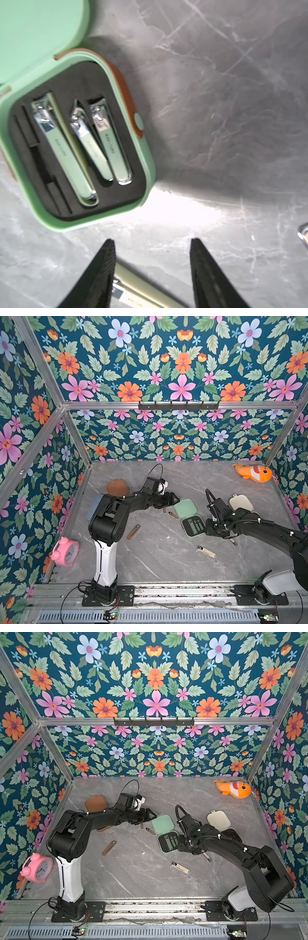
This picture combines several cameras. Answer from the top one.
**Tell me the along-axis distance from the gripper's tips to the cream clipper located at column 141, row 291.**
Looks like 1.8 cm.

